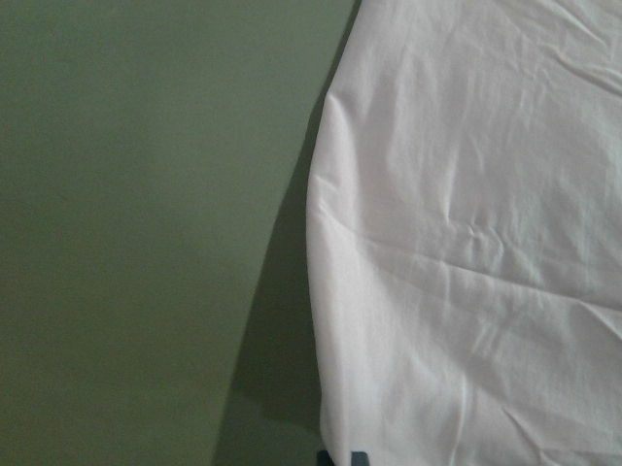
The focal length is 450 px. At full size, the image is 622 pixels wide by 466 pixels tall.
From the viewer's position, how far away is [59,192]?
0.666ft

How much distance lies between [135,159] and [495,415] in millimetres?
205

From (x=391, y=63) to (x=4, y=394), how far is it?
0.233 metres

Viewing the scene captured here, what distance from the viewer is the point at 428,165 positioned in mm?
225

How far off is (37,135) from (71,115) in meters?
0.017

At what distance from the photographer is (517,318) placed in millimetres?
219

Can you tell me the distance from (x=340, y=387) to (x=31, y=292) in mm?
139

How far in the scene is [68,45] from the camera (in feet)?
0.695

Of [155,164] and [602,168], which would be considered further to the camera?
[602,168]

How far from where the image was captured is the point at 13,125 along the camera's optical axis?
0.670 feet

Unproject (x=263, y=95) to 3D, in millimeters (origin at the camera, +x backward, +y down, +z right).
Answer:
(-220, -68, -23)

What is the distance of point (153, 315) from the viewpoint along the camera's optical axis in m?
0.201

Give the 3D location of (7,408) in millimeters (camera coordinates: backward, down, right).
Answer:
(-190, 73, -128)

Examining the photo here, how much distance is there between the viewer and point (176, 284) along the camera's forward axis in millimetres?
204

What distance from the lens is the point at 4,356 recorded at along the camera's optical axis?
0.192 m

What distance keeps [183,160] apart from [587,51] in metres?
0.222

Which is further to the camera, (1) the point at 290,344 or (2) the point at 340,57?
(2) the point at 340,57

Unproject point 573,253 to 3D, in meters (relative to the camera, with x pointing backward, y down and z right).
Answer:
(-0.228, 0.009, 0.132)

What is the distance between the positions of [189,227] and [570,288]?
0.188 metres

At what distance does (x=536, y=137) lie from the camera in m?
0.234
